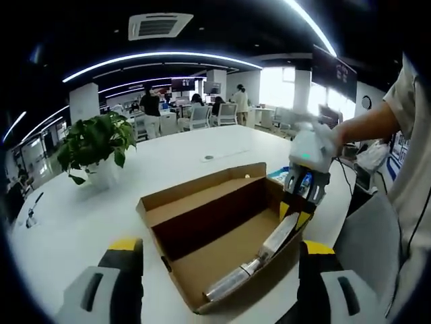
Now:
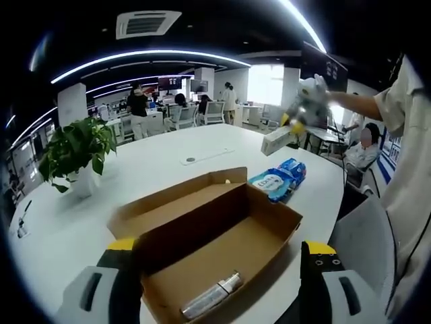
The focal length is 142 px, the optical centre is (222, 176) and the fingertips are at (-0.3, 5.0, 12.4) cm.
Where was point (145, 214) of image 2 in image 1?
[168, 205]
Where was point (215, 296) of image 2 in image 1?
[238, 279]
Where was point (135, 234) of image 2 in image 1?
[157, 221]
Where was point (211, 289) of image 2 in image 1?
[234, 272]
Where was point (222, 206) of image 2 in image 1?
[244, 197]
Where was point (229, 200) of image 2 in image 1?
[249, 192]
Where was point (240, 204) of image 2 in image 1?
[259, 197]
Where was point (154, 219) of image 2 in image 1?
[177, 208]
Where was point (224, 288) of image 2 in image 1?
[247, 271]
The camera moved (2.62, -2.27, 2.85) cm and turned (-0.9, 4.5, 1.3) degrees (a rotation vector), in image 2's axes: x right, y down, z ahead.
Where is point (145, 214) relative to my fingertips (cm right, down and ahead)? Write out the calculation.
In image 1: (168, 205)
Lens distortion: too large to triangulate
Depth by eye ~ 30.4 cm
Right of the camera ~ -19.0 cm
Down from the camera ~ 9.5 cm
From the fingertips = (right, down, depth) - fingertips = (-19.0, 9.5, 30.4) - (-0.3, 5.0, 12.4) = (-18.7, 4.5, 18.0) cm
Between the fingers? no
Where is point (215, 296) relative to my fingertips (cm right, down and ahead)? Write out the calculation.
In image 1: (238, 279)
Lens distortion: too large to triangulate
Depth by eye ~ 16.1 cm
Right of the camera ~ -1.1 cm
Down from the camera ~ 18.5 cm
From the fingertips = (right, down, depth) - fingertips = (-1.1, 18.5, 16.1) - (-0.3, 5.0, 12.4) = (-0.8, 13.5, 3.7) cm
Between the fingers? no
